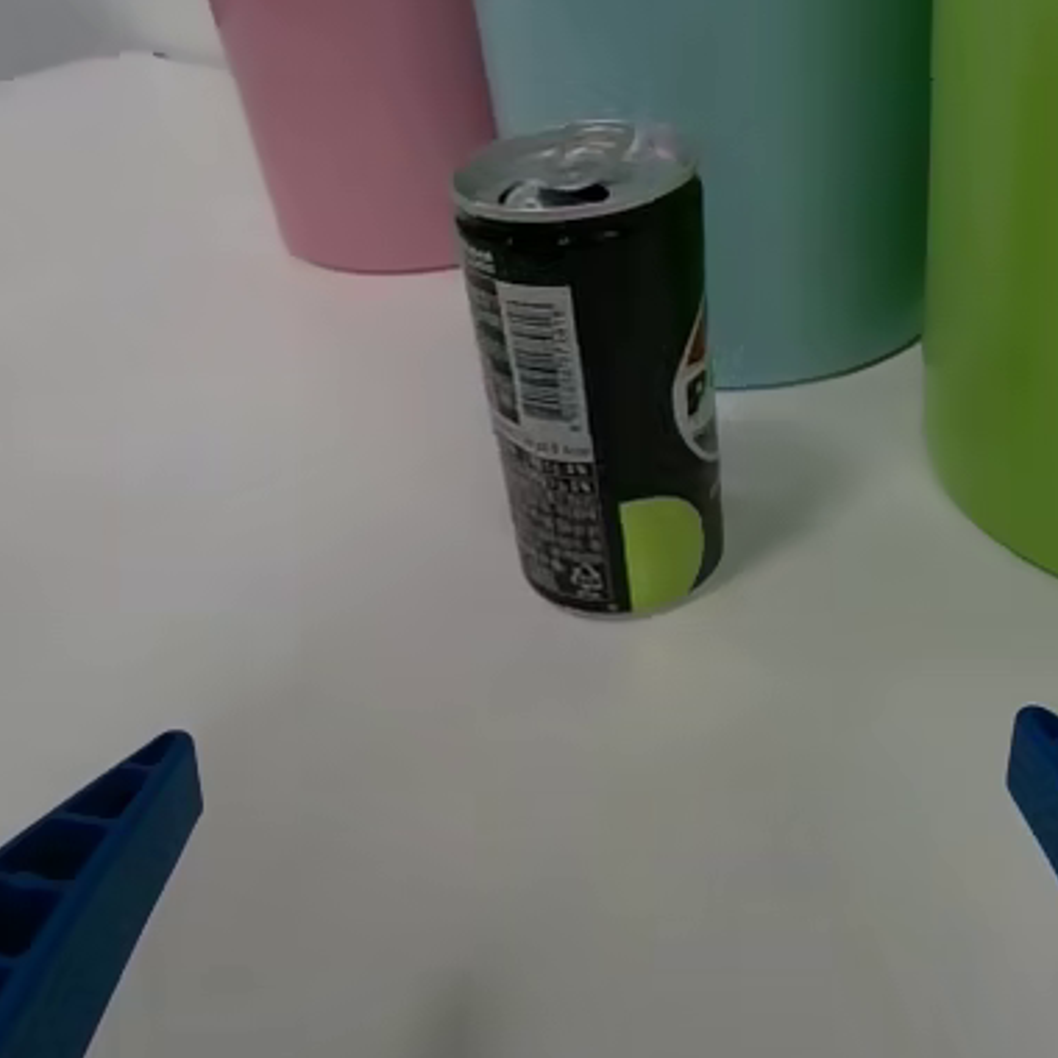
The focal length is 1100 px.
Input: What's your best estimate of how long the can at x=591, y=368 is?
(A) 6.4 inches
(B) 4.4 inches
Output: (B) 4.4 inches
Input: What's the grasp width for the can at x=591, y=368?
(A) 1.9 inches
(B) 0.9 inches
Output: (A) 1.9 inches
